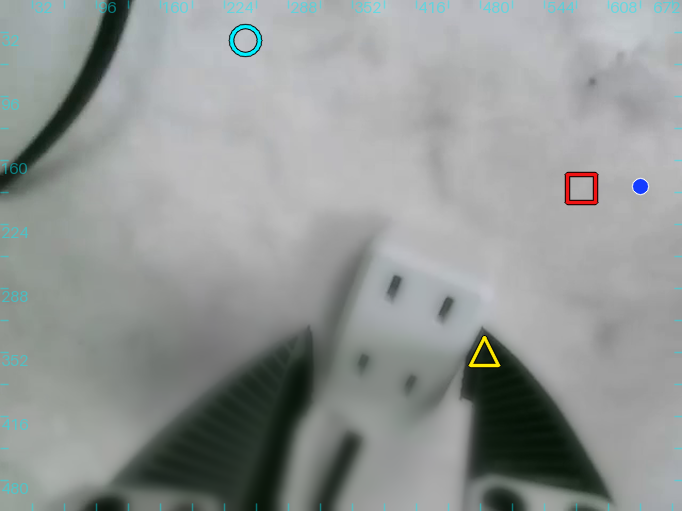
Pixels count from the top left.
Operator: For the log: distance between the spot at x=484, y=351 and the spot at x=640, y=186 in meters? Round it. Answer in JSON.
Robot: {"answer_m": 0.05}
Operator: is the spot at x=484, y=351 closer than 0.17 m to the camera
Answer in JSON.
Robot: {"answer": true}
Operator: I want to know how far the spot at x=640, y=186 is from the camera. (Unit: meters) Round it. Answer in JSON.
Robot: {"answer_m": 0.11}
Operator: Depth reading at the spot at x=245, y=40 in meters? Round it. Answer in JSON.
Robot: {"answer_m": 0.09}
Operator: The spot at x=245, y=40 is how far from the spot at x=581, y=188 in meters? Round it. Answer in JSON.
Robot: {"answer_m": 0.08}
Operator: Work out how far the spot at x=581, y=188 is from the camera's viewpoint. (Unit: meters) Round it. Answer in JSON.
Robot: {"answer_m": 0.11}
